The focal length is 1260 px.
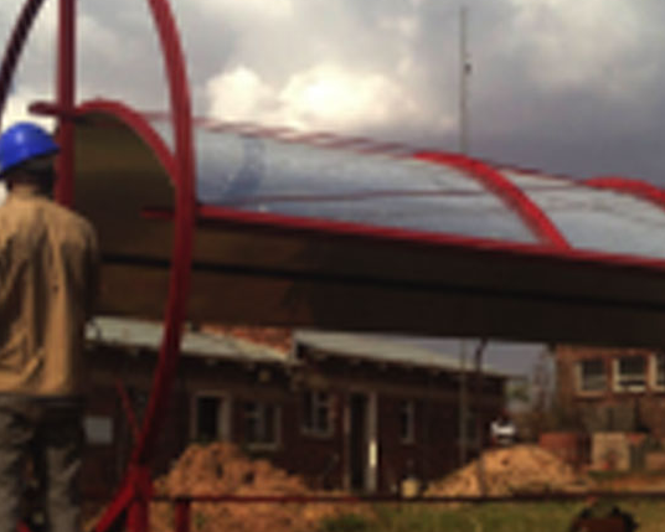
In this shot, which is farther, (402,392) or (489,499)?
(402,392)

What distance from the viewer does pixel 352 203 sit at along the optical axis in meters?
7.86

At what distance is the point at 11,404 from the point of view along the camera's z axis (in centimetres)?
538

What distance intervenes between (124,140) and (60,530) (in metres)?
3.52

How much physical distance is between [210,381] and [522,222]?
63.1ft

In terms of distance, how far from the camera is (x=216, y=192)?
7106 millimetres

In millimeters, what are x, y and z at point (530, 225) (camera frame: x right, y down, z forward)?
(1346, -278, 8607)

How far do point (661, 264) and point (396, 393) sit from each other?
79.7 ft

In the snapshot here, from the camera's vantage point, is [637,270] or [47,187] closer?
[47,187]

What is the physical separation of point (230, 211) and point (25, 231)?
158 centimetres

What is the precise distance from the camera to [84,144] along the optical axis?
8.48 metres

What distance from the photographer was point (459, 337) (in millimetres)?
11895

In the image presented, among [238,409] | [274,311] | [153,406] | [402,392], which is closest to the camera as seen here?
[153,406]

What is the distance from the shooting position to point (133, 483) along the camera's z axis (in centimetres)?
689

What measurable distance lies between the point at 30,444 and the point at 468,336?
692 centimetres

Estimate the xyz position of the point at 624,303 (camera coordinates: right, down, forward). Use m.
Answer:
(2.77, 0.35, 12.02)

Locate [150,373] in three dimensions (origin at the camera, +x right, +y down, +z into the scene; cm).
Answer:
(-375, 222, 2586)

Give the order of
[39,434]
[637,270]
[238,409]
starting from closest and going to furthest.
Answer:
[39,434] → [637,270] → [238,409]

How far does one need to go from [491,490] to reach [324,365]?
21.6 ft

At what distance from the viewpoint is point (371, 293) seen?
11.0 meters

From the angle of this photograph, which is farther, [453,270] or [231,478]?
[231,478]

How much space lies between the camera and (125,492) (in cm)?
693

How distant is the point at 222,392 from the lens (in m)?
27.4
